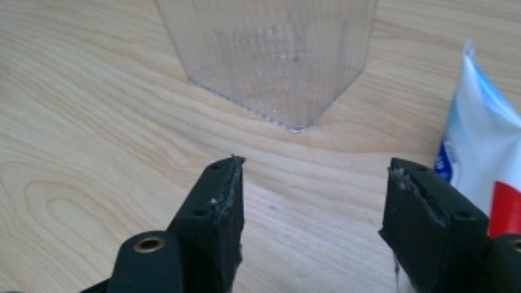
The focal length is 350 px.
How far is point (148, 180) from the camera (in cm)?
18.9
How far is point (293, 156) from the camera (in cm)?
19.1
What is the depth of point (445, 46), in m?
0.242
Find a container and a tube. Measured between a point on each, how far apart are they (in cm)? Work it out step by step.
Container: pixel (268, 48), depth ≈ 16.3 cm
Tube: pixel (493, 160), depth ≈ 14.0 cm
Offset across the image ≈ 10.7 cm
Depth offset = 16.3 - 14.0 = 2.3 cm
Distance = √(offset across the image² + depth offset²) = √(10.7² + 2.3²) = 10.9 cm
